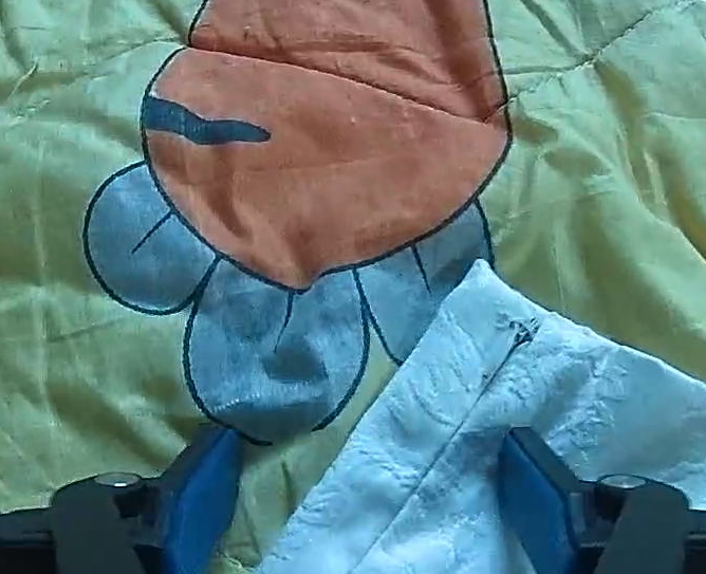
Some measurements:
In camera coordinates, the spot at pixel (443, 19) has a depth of 8.3 inches.
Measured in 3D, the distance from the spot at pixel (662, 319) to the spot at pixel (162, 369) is 4.3 inches.
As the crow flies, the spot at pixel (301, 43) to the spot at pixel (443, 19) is 1.6 inches.
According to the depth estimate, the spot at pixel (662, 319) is 6.6 inches from the camera.
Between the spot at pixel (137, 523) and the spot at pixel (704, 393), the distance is 3.8 inches.
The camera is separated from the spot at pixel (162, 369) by 6.3 inches.
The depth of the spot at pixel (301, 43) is 8.1 inches.
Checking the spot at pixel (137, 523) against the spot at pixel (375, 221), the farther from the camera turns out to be the spot at pixel (375, 221).
